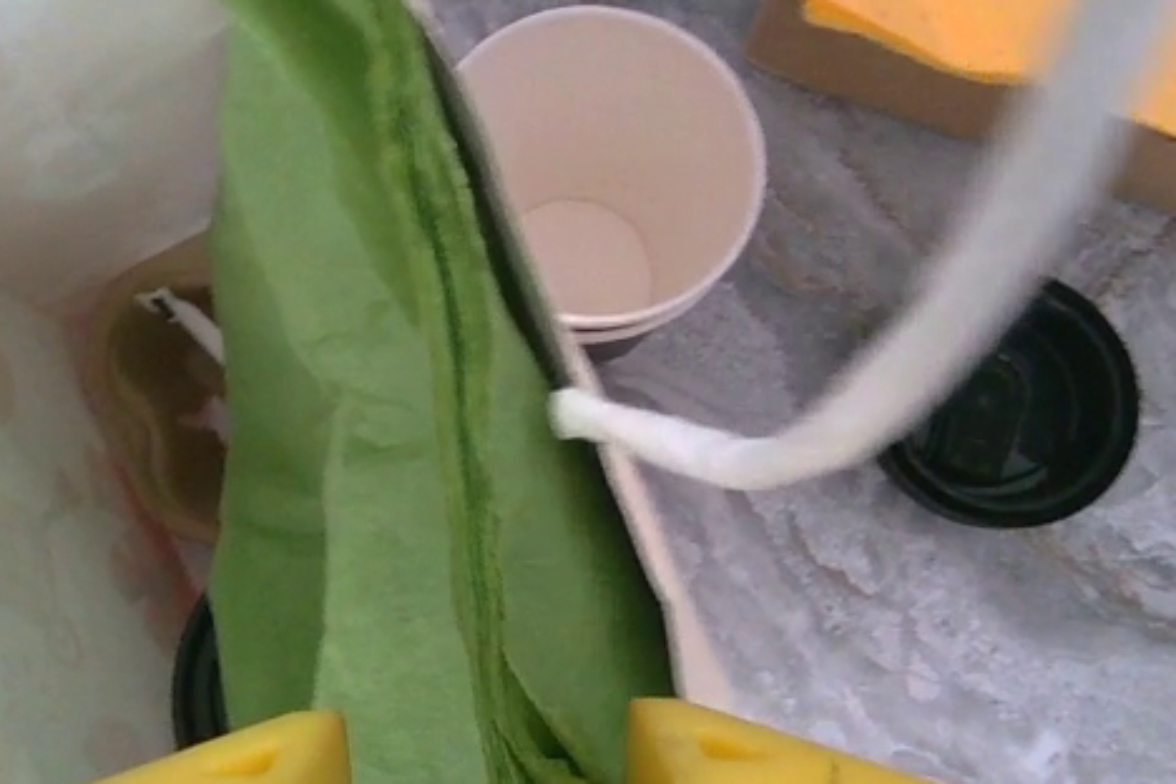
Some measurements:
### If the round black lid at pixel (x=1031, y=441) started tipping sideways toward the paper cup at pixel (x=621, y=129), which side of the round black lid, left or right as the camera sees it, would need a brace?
left

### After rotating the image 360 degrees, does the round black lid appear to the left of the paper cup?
no

